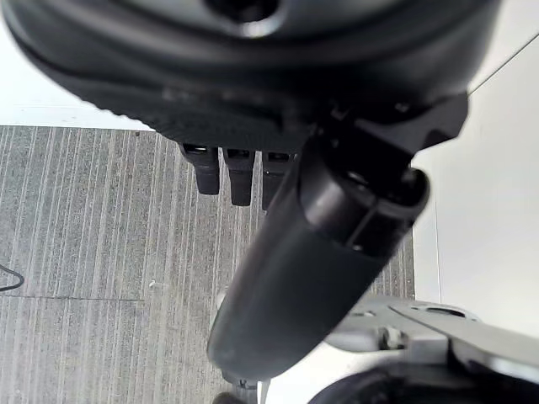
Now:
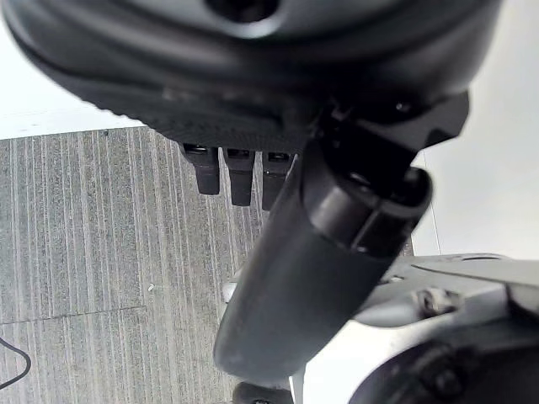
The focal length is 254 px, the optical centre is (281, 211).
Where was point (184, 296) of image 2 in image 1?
[181, 297]
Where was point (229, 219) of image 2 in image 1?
[236, 229]
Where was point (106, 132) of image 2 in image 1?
[137, 133]
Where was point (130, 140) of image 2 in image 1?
[157, 143]
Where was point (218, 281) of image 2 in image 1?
[216, 287]
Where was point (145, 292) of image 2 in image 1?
[145, 287]
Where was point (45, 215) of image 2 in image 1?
[68, 201]
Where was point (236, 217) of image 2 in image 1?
[243, 228]
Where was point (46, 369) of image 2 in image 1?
[41, 346]
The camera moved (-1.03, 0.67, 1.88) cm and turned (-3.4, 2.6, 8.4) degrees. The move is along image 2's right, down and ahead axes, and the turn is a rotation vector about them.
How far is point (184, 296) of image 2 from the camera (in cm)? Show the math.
Same point in image 1: (181, 297)
Lens distortion: small
With the camera's turn undone = (181, 297) rotated by (3.4, -2.6, -8.4) degrees = (182, 296)
Parallax in x = 182 − 184 = -2 px, too small to triangulate
Depth by eye ≈ 55.5 cm
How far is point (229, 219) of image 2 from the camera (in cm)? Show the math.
Same point in image 1: (236, 229)
Lens distortion: small
With the camera's turn undone = (236, 229) rotated by (3.4, -2.6, -8.4) degrees = (226, 221)
Parallax in x = 226 − 229 = -3 px, too small to triangulate
Depth by eye ≈ 57.6 cm
